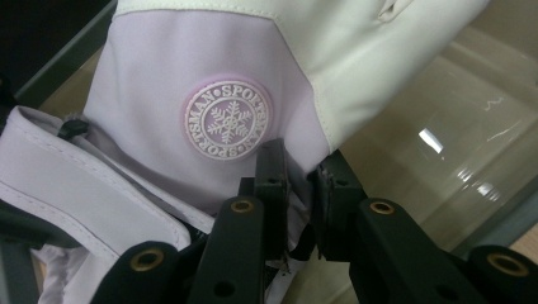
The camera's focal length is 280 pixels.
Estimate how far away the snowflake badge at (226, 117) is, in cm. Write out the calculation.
Actual size ≈ 2.7 cm
Endpoints: (196, 148), (256, 89)
Size in the image = sqrt((256 - 196)^2 + (148 - 89)^2) = 84 px
Depth = focal length * actual size / size in the image = 280 * 2.7 / 84 = 9.0 cm
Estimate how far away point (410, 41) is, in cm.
7.7
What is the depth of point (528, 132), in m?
0.14
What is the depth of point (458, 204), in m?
0.14
